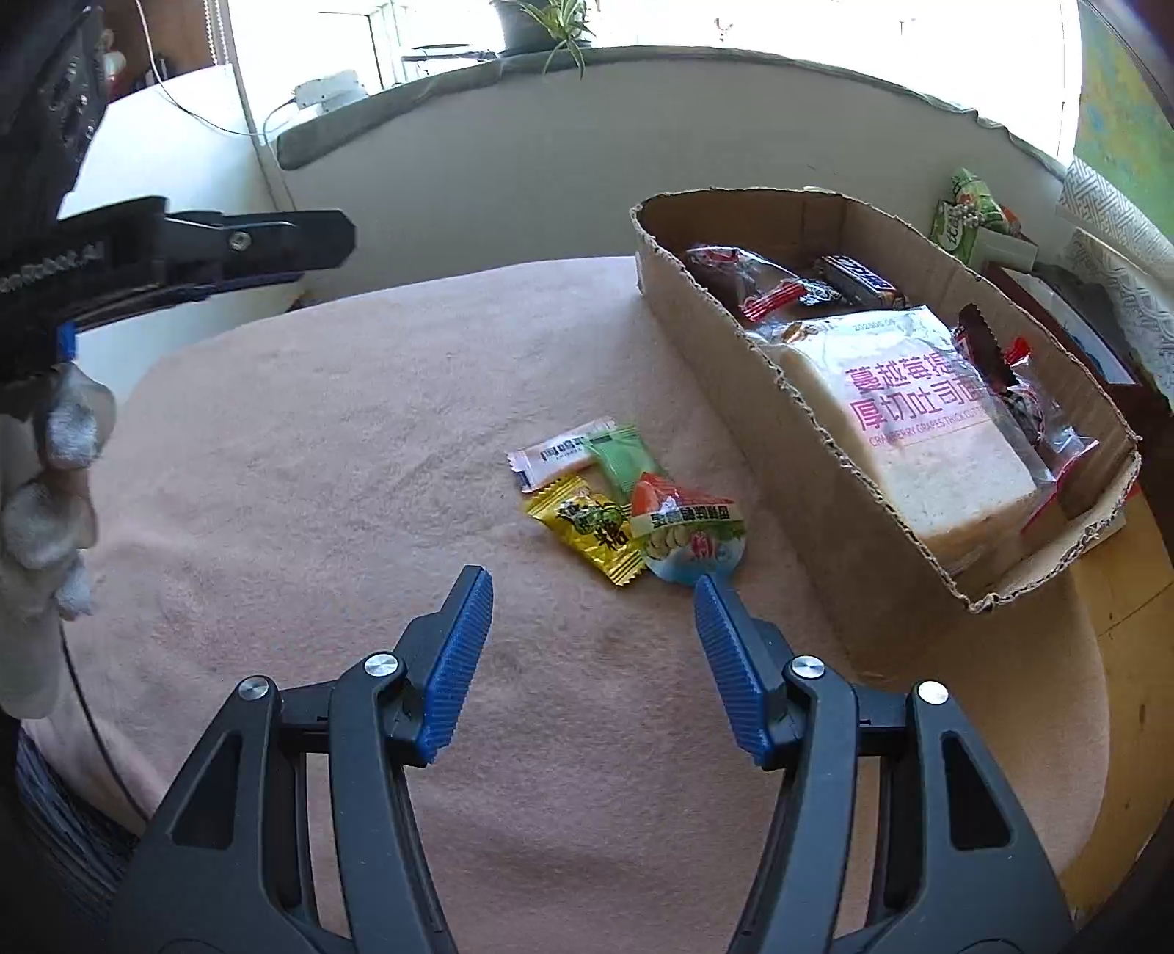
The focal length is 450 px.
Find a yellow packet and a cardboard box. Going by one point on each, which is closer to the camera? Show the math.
Yellow packet: pixel (588, 521), depth ≈ 16.2 cm
Cardboard box: pixel (886, 594), depth ≈ 9.3 cm
Depths: 9.3 < 16.2
Closer: cardboard box
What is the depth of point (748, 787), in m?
0.100
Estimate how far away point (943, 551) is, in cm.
10.7
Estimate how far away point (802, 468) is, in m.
0.123
